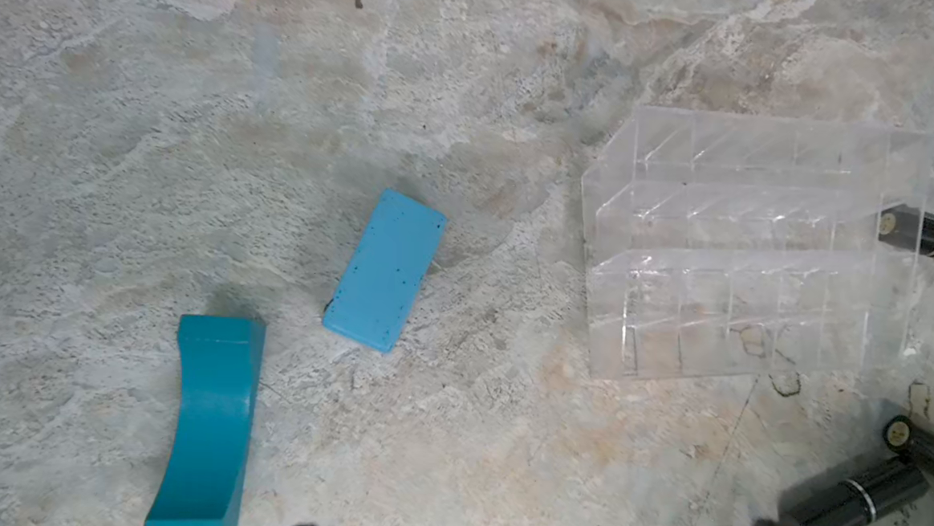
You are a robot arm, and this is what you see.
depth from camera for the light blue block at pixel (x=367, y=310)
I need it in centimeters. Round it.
about 21 centimeters

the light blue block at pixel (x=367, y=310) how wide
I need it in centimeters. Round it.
about 3 centimeters

